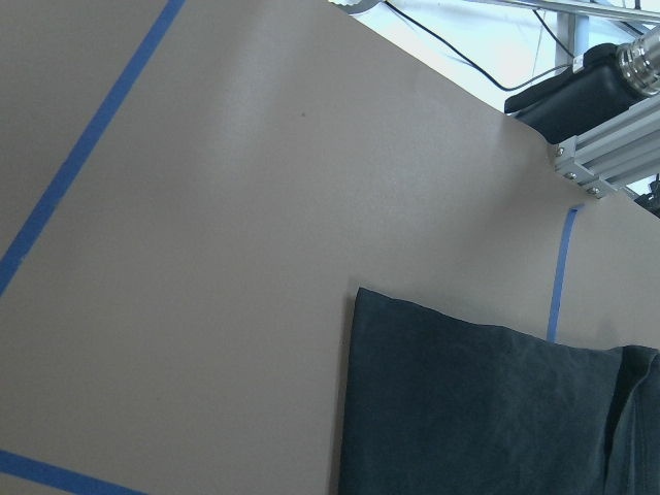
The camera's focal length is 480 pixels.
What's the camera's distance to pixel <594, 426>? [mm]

418 millimeters

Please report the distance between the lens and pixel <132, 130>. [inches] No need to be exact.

13 inches

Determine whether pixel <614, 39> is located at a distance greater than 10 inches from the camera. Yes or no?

yes

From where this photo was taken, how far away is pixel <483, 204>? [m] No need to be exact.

0.43 meters

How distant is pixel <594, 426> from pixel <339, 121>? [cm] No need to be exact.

34 centimeters

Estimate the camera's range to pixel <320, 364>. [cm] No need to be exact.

33 centimeters

